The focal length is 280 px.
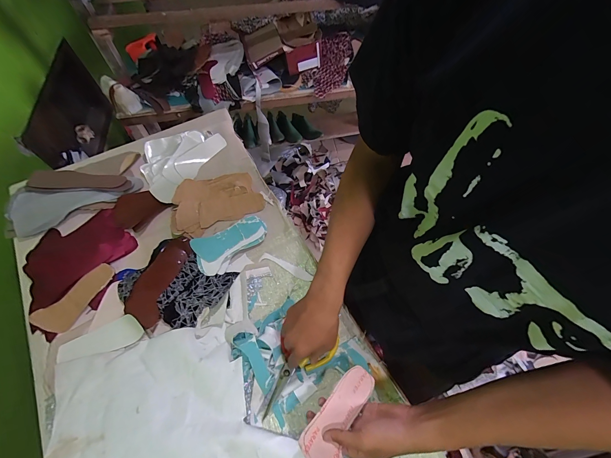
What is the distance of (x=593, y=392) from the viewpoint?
294 mm

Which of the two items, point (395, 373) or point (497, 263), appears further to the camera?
point (395, 373)

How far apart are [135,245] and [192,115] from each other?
25.09 inches

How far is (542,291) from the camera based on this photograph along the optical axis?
0.224 meters

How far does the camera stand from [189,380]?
0.531 m

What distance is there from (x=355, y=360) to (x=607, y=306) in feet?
1.467

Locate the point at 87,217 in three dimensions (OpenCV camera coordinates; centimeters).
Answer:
(-54.7, -2.8, 71.1)

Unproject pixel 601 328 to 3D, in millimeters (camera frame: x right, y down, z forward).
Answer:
(210, 70, 201)

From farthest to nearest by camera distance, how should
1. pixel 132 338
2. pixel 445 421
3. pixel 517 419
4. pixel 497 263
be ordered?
pixel 132 338
pixel 445 421
pixel 517 419
pixel 497 263

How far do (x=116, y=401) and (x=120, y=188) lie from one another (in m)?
0.486

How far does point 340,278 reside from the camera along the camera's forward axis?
1.442ft

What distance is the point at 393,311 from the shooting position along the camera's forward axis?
1.475 feet

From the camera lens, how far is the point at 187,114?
43.02 inches

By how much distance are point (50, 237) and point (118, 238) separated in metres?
0.149

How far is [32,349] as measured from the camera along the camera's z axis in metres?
0.574

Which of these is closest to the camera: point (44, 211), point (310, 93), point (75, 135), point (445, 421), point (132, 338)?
point (445, 421)

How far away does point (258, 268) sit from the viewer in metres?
0.661

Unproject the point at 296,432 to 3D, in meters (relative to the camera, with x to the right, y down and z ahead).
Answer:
(-0.017, 0.369, 0.514)

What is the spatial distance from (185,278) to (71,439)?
1.043 ft

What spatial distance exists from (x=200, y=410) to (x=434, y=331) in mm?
425

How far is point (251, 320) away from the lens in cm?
60.4

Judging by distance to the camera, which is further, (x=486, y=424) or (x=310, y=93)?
(x=310, y=93)

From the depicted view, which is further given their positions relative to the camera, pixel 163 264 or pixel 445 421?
pixel 163 264
